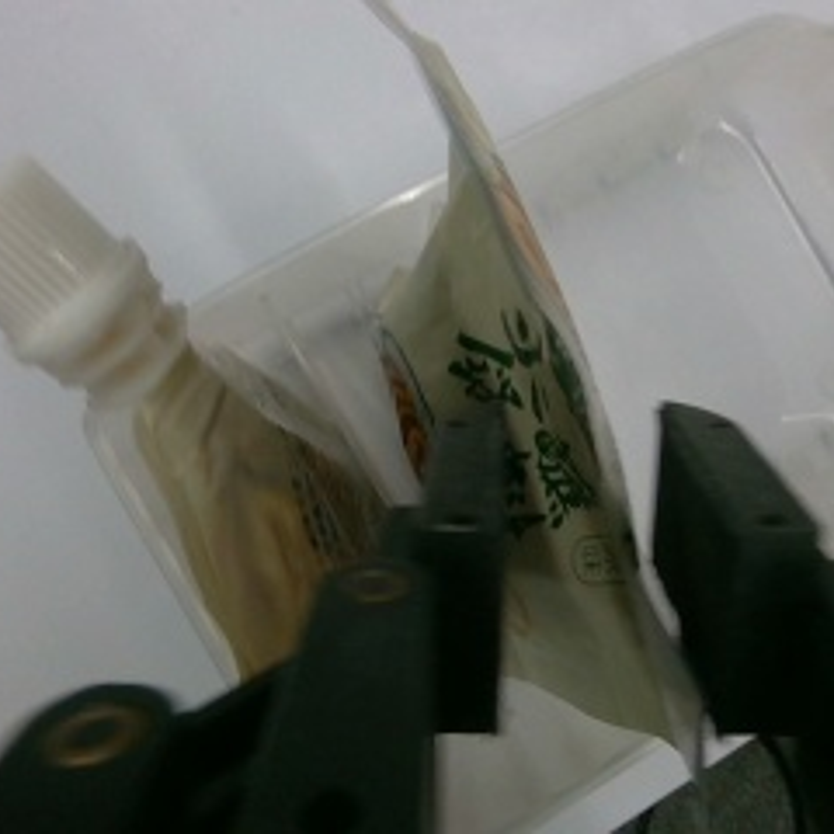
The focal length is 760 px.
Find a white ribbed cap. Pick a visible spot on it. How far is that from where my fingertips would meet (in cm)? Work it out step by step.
Where the fingertips would meet: pixel (576, 460), depth ~ 11.2 cm
White ribbed cap: pixel (60, 283), depth ~ 8.9 cm
Forward = object depth - fingertip depth = 8.9 - 11.2 = -2.3 cm
Right of the fingertips ~ -6.3 cm
Down from the fingertips ~ -2.2 cm
Straight-line distance = sqrt(forward**2 + right**2 + down**2) = sqrt((-2.3)**2 + (-6.3)**2 + (-2.2)**2) = 7.1 cm
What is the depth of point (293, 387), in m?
0.245
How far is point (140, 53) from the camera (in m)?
0.248
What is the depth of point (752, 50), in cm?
22.9
